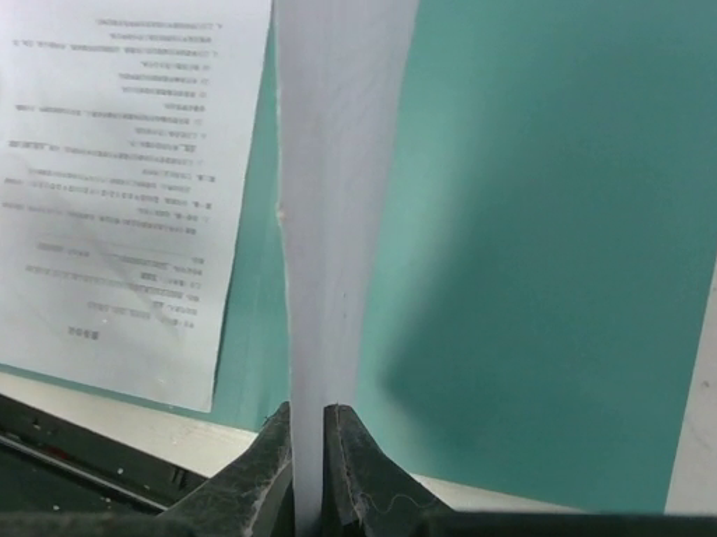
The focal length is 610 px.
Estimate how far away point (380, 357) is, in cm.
36.8
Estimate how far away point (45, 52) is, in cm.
42.8
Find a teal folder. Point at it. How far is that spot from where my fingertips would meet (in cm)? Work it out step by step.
Where the fingertips would meet: pixel (313, 409), depth ≈ 14.9 cm
Teal folder: pixel (575, 98), depth ≈ 33.2 cm
Forward = object depth - fingertip depth = 33.2 - 14.9 = 18.3 cm
Right of the fingertips ≈ 14.0 cm
Down from the fingertips ≈ -14.8 cm
Distance = √(forward² + right² + down²) = √(18.3² + 14.0² + (-14.8)²) = 27.4 cm
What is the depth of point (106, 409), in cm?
42.6
